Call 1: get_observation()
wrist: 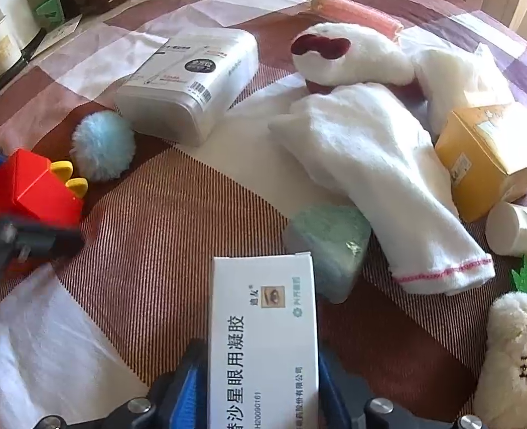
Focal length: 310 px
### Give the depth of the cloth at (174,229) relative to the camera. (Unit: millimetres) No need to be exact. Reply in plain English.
The cloth at (174,229) has a depth from the camera of 156mm.

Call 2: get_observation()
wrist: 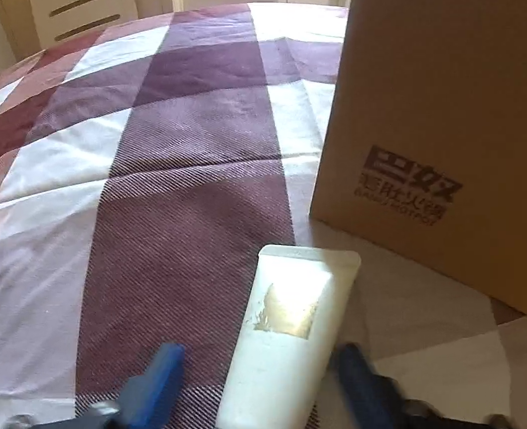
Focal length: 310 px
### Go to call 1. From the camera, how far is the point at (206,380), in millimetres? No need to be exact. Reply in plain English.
The distance between the lens and the point at (206,380) is 88mm.

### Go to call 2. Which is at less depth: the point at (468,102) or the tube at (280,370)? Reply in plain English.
Of the tube at (280,370) and the point at (468,102), the one nearer the lens is the point at (468,102).

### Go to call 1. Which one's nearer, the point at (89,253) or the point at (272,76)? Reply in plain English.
Measured from the camera, the closer of the point at (89,253) and the point at (272,76) is the point at (89,253).

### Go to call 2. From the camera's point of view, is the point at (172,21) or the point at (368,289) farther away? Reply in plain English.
Of the point at (368,289) and the point at (172,21), the one farther from the camera is the point at (172,21).

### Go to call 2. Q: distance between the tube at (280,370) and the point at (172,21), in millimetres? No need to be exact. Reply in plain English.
Measured point to point, the tube at (280,370) and the point at (172,21) are 460mm apart.

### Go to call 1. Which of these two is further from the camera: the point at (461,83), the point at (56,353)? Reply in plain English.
For the point at (461,83) versus the point at (56,353), the deeper object is the point at (461,83).

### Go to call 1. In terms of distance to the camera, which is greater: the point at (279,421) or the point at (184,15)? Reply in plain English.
Measured from the camera, the farther of the point at (279,421) and the point at (184,15) is the point at (184,15).

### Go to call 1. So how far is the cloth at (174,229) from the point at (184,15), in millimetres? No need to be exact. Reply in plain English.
The distance of the cloth at (174,229) from the point at (184,15) is about 288mm.

